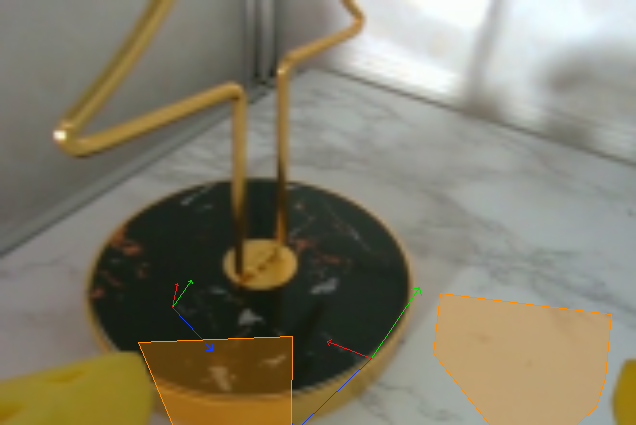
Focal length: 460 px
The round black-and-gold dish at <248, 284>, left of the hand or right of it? Left
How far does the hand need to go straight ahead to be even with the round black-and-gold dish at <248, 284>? Approximately 11.0 centimetres
